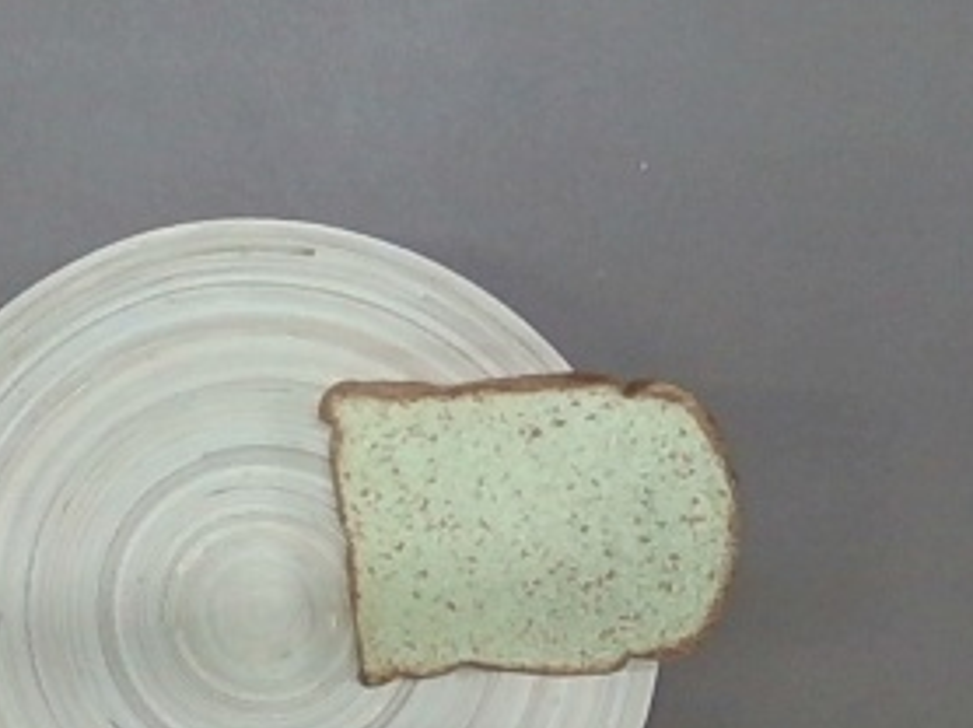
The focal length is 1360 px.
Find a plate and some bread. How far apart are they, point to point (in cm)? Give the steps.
Plate: at (134, 726), depth ≈ 53.7 cm
Bread: at (540, 523), depth ≈ 48.3 cm
Offset in the image plane ≈ 17.1 cm
Depth offset = 53.7 − 48.3 = 5.4 cm
Total distance = √(offset in the image plane² + depth offset²) = √(17.1² + 5.4²) = 17.9 cm
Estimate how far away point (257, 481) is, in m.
0.52
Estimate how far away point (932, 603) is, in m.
0.54
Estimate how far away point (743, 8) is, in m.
0.50
